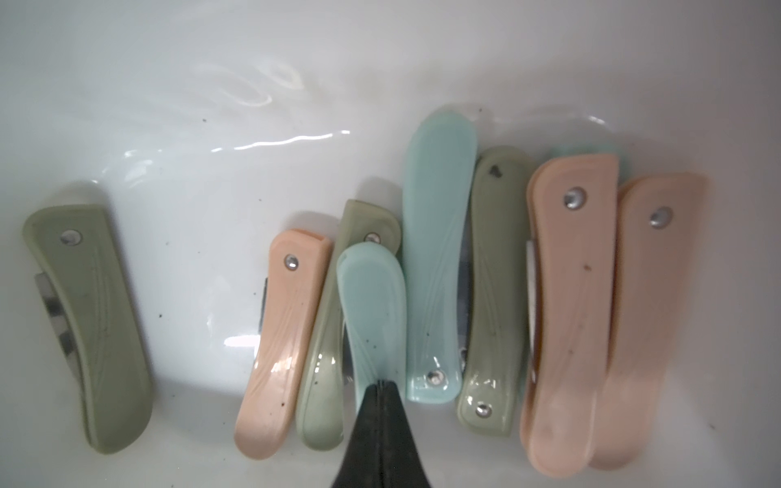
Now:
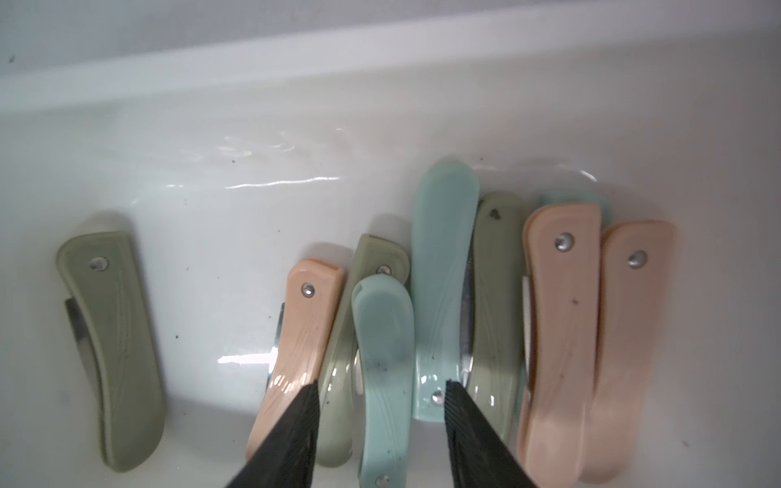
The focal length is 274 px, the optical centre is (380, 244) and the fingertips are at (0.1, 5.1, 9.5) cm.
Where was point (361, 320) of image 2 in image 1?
[346, 293]
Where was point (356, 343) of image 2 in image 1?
[343, 318]
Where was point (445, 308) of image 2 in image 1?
[440, 279]
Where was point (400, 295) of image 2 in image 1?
[388, 264]
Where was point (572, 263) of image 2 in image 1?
[583, 223]
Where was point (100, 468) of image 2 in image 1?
[85, 450]
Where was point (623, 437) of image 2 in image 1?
[640, 418]
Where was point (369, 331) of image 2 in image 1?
[355, 304]
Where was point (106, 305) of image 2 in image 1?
[81, 281]
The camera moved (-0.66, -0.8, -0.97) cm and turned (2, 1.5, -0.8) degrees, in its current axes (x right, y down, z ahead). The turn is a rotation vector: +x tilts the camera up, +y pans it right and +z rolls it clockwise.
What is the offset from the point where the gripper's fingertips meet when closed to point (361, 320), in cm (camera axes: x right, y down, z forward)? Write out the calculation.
Match in image 1: (346, 293)
Lens distortion: small
Without the rotation = (346, 293) rotated by (-2, -1.5, 0.8) degrees = (338, 303)
Shift in x = 338 - 361 = -23 px
Pixels from centre = 338 - 380 = -42 px
Depth = (focal length * move right - pixels from centre * move ahead) / shift = (274 * (-0.66) - (-42) * (-0.97)) / (-23) = (-180.84 - 40.74) / (-23) = -221.58 / (-23) = 9.6 cm
Right of the camera: about -0.7 cm
Down from the camera: about 2.5 cm
From the fingertips = (right, down, depth) - fingertips = (-0.7, 2.5, 9.6) - (0.1, 5.1, 9.5) = (-0.8, -2.6, 0.1) cm
Would closing now pinch that exact spot? no
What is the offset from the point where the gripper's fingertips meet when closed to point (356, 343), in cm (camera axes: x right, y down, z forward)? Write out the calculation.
Match in image 1: (343, 318)
Lens distortion: small
Without the rotation = (343, 318) rotated by (-2, -1.5, 0.8) degrees = (334, 328)
Shift in x = 334 - 356 = -22 px
Pixels from centre = 334 - 380 = -46 px
Depth = (focal length * move right - pixels from centre * move ahead) / shift = (274 * (-0.66) - (-46) * (-0.97)) / (-22) = (-180.84 - 44.62) / (-22) = -225.46 / (-22) = 10.2 cm
Right of the camera: about -0.9 cm
Down from the camera: about 3.5 cm
From the fingertips = (right, down, depth) - fingertips = (-0.9, 3.5, 10.2) - (0.1, 5.1, 9.5) = (-1.0, -1.6, 0.7) cm
Would closing now pinch that exact spot? maybe
